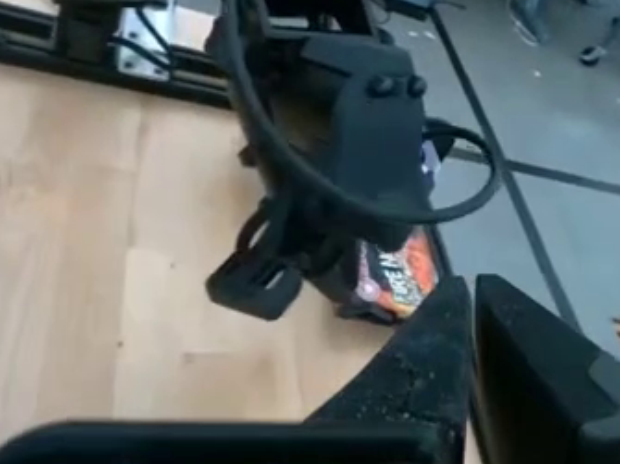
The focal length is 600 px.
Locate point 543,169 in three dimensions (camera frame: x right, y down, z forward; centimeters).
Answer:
(102.8, -27.5, 250.1)

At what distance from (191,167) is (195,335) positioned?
191mm

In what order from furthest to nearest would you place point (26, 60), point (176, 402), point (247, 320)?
point (26, 60)
point (247, 320)
point (176, 402)

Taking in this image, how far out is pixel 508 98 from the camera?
9.222 feet

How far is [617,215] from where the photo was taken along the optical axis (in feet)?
8.14

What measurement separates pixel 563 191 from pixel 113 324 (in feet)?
7.68

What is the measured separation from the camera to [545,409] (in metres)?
0.07

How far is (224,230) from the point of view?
0.59 metres

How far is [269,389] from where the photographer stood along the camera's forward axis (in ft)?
1.65

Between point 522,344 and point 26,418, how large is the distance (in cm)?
43.1

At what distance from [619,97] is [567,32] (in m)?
0.65

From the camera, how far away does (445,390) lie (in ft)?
0.21

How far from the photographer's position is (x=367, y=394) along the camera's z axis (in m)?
0.06

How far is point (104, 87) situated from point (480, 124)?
85.01 inches

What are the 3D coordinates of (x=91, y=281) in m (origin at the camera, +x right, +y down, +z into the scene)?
(-0.170, 0.039, 0.512)

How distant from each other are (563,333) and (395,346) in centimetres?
2.3

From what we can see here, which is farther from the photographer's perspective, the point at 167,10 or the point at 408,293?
the point at 167,10

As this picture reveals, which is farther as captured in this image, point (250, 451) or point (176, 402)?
point (176, 402)

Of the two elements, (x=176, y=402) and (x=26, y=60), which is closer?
(x=176, y=402)

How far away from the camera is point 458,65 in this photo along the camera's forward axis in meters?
2.84

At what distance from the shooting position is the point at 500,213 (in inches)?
86.17

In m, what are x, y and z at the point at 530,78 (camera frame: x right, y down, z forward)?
(1.190, -0.831, 3.050)

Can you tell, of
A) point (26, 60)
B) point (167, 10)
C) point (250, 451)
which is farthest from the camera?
point (167, 10)
